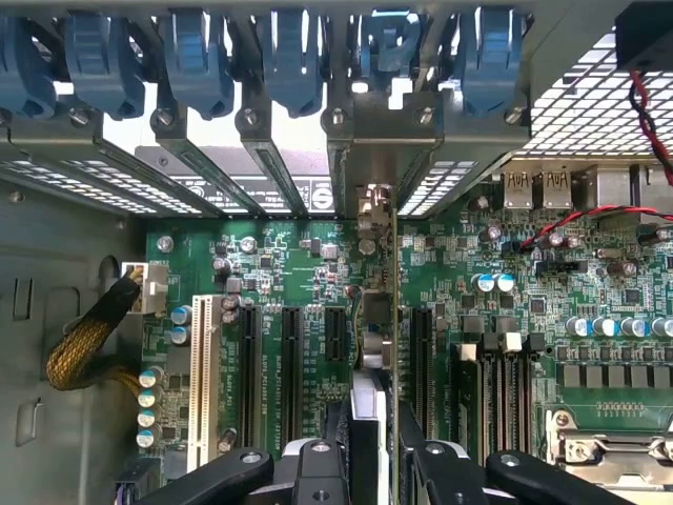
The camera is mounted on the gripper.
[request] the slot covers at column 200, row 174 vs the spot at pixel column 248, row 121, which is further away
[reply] The slot covers at column 200, row 174
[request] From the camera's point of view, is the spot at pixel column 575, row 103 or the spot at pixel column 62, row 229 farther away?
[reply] The spot at pixel column 62, row 229
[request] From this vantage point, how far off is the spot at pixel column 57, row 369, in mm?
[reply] 135 millimetres
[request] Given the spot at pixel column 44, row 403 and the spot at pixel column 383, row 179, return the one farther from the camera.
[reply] The spot at pixel column 44, row 403
